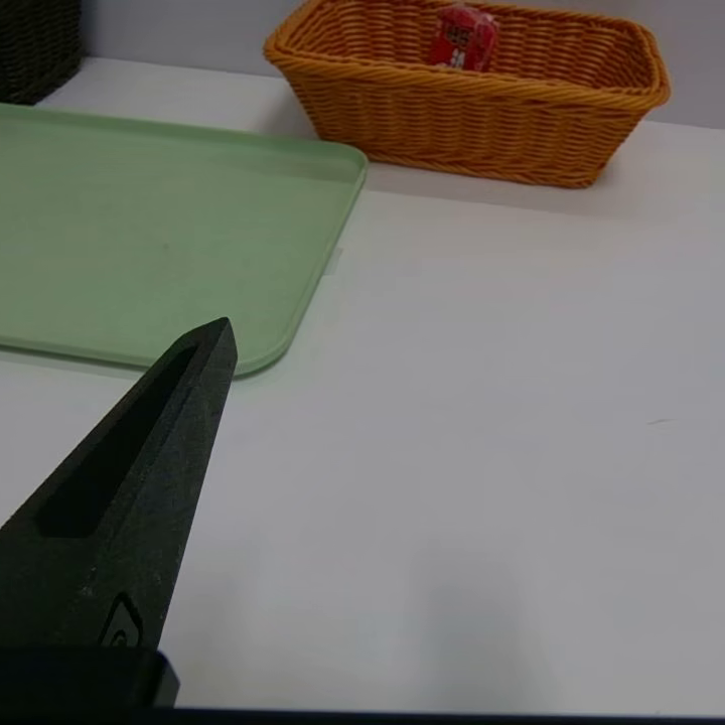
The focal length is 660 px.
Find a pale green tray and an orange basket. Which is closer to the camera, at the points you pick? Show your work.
Pale green tray: pixel (59, 233), depth ≈ 42.1 cm
Orange basket: pixel (529, 122), depth ≈ 46.7 cm
Comparison: 42.1 < 46.7
Closer: pale green tray
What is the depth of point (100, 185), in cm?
46.6
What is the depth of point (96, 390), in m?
0.326
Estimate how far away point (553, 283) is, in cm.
42.0
